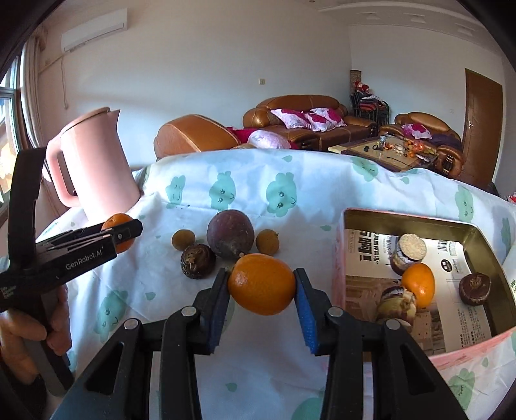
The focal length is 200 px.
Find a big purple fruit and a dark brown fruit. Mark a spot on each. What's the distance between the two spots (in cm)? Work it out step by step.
Big purple fruit: pixel (230, 233), depth ~ 18.1 cm
Dark brown fruit: pixel (197, 261), depth ~ 18.6 cm
Offset in the image plane ~ 4.3 cm
Depth offset = 18.6 - 18.1 = 0.5 cm
Straight-line distance = sqrt(offset in the image plane**2 + depth offset**2) = sqrt(4.3**2 + 0.5**2) = 4.3 cm
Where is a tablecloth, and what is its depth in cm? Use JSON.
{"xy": [290, 187], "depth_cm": 25.9}
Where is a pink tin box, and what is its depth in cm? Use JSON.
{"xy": [422, 226], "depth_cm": 16.9}
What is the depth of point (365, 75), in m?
2.899
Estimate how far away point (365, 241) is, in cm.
19.5
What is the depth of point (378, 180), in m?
0.217
